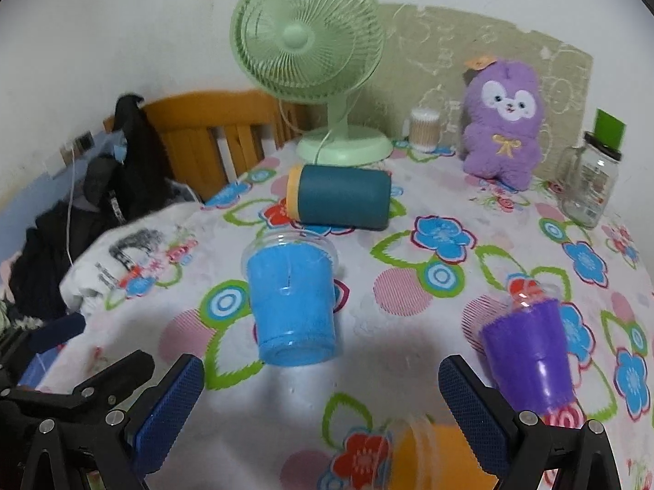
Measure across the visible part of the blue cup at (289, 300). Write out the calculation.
Actual size ≈ 6.0 cm
Endpoints: (250, 306), (335, 294)
Apparent size = √((335 − 250)² + (306 − 294)²) = 86 px
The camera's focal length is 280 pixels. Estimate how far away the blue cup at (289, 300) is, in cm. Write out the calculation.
Depth = focal length × actual size ÷ apparent size = 280 × 6.0 ÷ 86 = 19.5 cm
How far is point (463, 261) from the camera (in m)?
0.26
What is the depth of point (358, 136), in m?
0.46
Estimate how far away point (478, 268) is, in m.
0.25
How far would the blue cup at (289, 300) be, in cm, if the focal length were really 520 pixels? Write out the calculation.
Depth = focal length × actual size ÷ apparent size = 520 × 6.0 ÷ 86 = 36.3 cm
